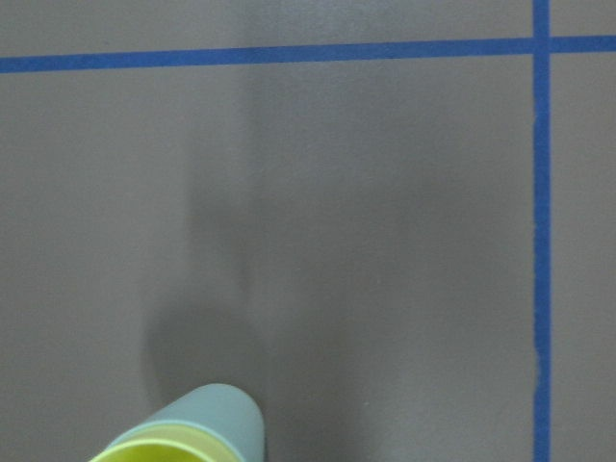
Query: Give the depth of the surface at 346,134 relative to the camera.
Result: The camera is 27.3cm from the surface at 346,134.
Query: Does the gap between the lens and the surface at 563,192 exceed 60cm? Yes or no?
Result: No.
Query: Estimate how far from the lens the surface at 498,33 is.
Result: Around 27.0cm.
Query: If I'm looking through this camera, how far away is the surface at 515,371?
Result: Depth: 26.5cm.
Query: What's the range from the camera to the surface at 332,302?
Result: Approximately 27.1cm.
